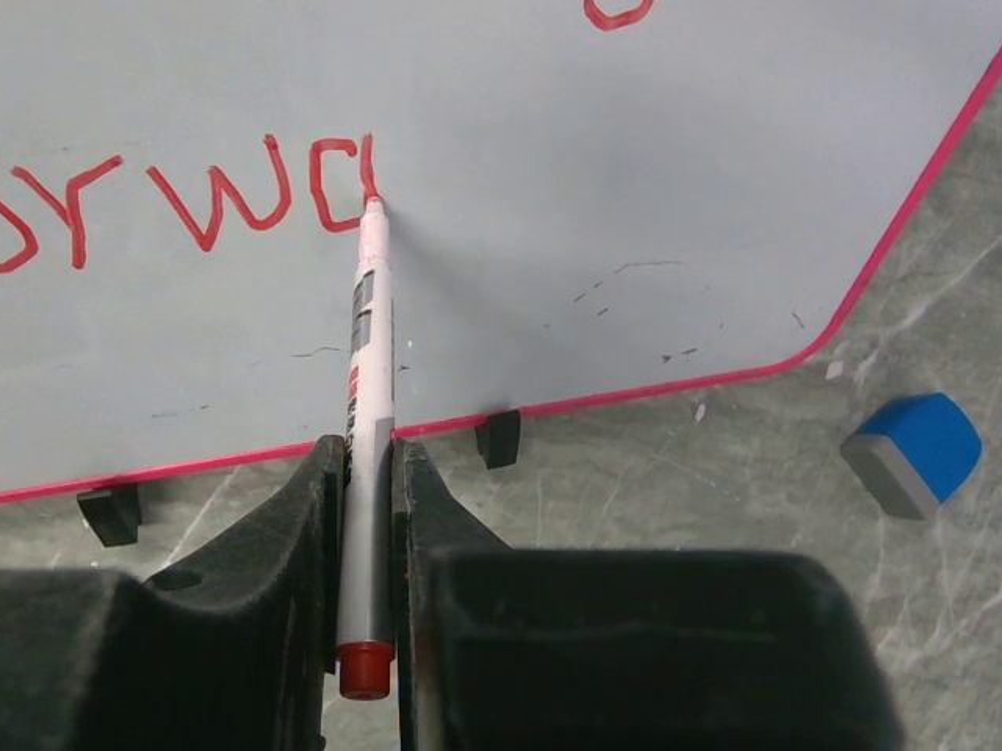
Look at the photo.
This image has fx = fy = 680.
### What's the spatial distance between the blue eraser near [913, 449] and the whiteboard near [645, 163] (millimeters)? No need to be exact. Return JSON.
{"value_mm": 218}

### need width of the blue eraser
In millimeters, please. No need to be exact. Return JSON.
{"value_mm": 55}

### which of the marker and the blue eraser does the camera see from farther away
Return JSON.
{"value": "blue eraser"}

